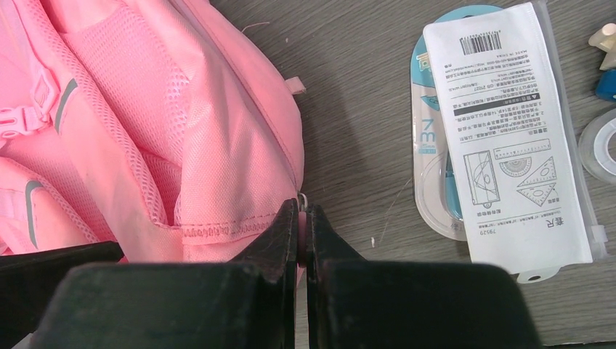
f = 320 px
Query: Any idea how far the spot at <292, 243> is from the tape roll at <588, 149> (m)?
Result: 0.213 meters.
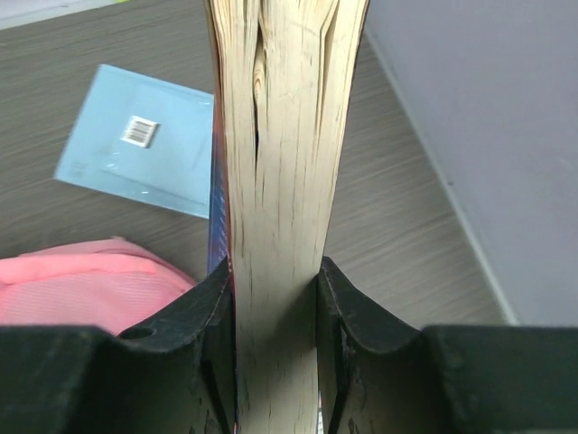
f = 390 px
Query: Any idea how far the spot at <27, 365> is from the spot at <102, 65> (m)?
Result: 0.515 meters.
